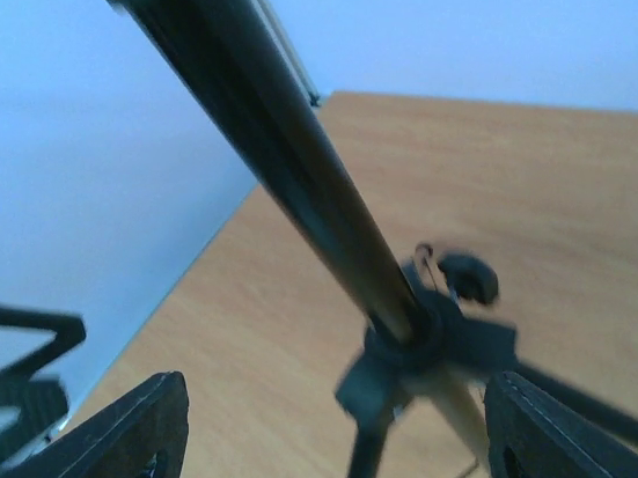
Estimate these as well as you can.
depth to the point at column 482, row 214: 0.49 m
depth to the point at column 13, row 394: 0.17 m
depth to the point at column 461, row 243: 0.48 m
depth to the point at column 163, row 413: 0.08 m
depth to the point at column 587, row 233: 0.42 m
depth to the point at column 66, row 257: 0.60 m
